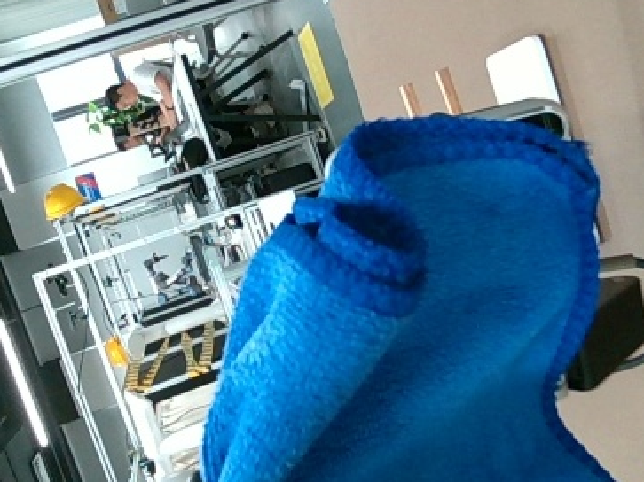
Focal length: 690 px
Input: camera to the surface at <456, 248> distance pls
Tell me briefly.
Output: I'd estimate 160 millimeters.
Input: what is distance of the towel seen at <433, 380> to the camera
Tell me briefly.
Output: 159 millimeters or so.
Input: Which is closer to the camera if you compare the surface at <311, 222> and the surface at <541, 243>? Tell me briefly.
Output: Closer: the surface at <311, 222>
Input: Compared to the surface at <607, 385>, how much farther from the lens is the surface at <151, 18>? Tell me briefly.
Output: It's 506 millimeters farther away.
